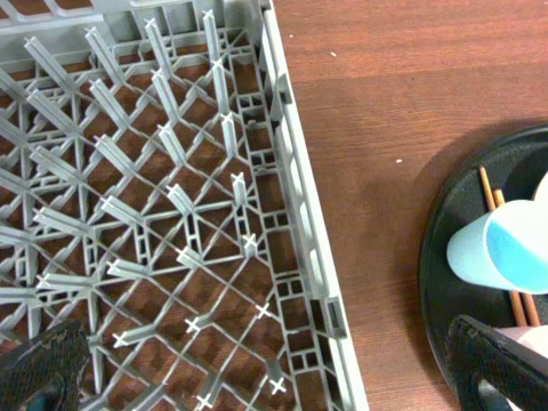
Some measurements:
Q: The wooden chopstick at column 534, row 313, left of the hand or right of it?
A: right
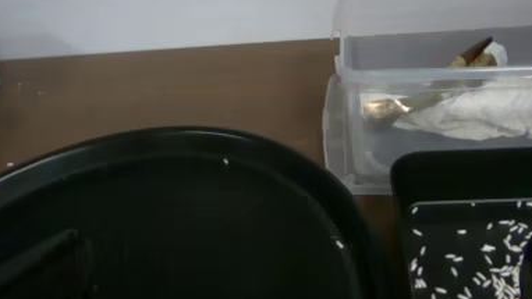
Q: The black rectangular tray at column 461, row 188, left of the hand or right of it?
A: right
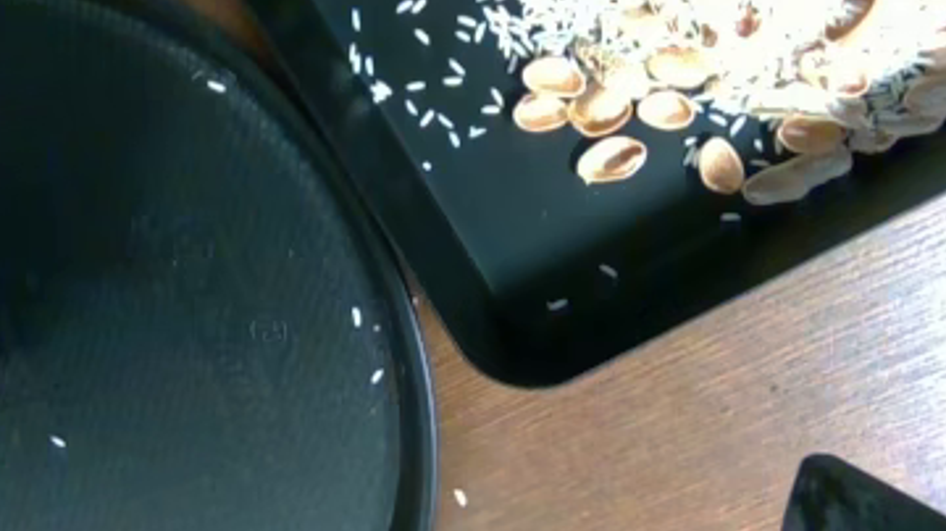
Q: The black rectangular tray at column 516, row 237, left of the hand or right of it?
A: right
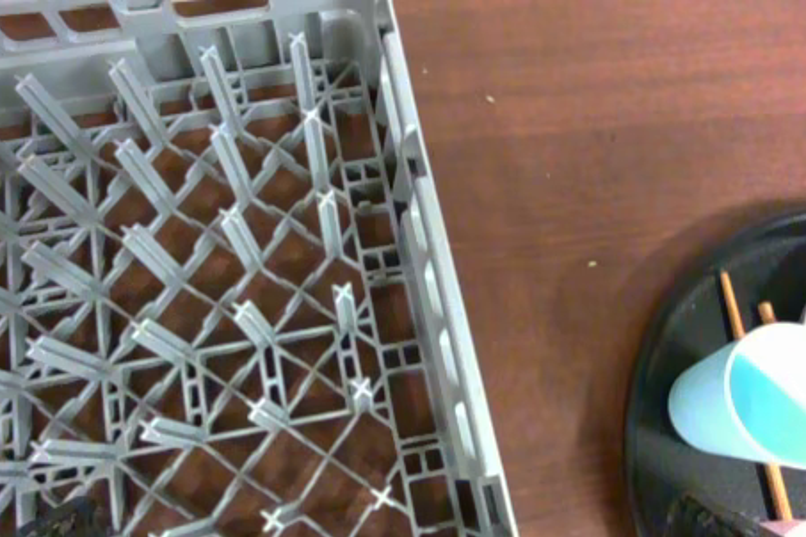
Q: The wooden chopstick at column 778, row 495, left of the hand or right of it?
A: right
